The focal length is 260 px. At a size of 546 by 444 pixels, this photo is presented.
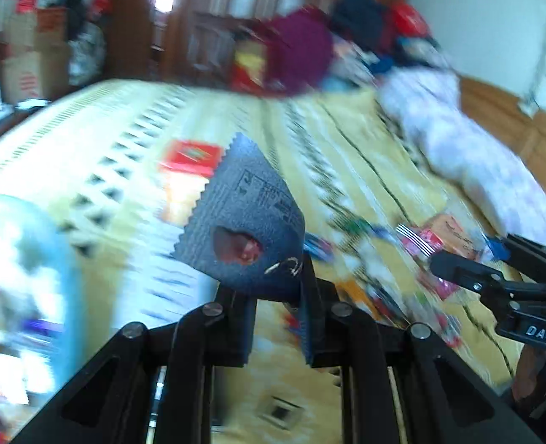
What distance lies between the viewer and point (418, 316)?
366mm

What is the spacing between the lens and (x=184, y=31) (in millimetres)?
1482

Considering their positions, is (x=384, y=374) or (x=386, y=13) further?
(x=386, y=13)

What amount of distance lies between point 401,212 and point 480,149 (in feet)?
1.49

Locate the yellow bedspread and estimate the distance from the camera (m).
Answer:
(201, 128), 0.736 m

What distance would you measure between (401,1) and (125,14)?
8.060 feet

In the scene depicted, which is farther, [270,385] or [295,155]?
[295,155]

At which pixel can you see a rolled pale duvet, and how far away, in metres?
(467, 148), 0.695 metres

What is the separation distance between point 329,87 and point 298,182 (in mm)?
1210

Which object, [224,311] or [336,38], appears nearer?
[224,311]

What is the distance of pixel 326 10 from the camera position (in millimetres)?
1458

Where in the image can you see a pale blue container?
(3, 288)

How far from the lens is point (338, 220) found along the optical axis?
55.4 cm

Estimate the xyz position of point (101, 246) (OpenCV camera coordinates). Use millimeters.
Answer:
(-265, 44, 337)

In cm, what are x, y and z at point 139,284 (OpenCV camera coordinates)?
(-18.1, 8.8, 31.4)

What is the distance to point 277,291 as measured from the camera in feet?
0.30

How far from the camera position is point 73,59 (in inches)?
43.78

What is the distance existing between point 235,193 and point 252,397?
265mm

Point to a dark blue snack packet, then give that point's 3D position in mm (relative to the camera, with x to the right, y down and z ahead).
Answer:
(248,221), at (-8, 0, 81)

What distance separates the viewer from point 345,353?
0.07 m

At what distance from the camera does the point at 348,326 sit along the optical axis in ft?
0.24
